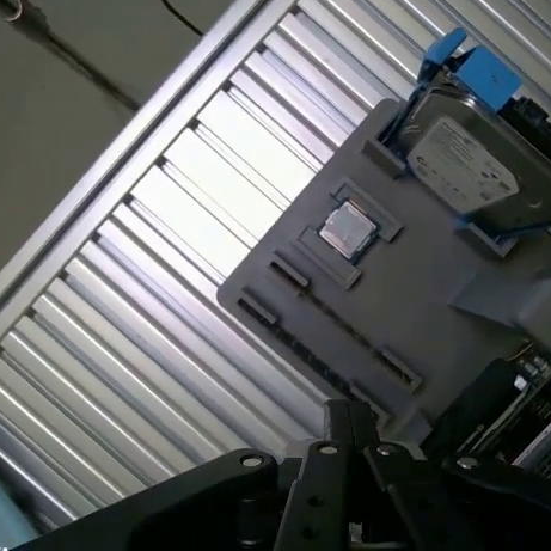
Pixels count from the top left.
(1) What's the processor chip at (349, 228)'s width?
(A) 3.5 centimeters (B) 2.0 centimeters
Solution: (A) 3.5 centimeters
(2) Find the depth of the processor chip at (349, 228).
(A) 35.0 centimeters (B) 15.9 centimeters
Solution: (A) 35.0 centimeters
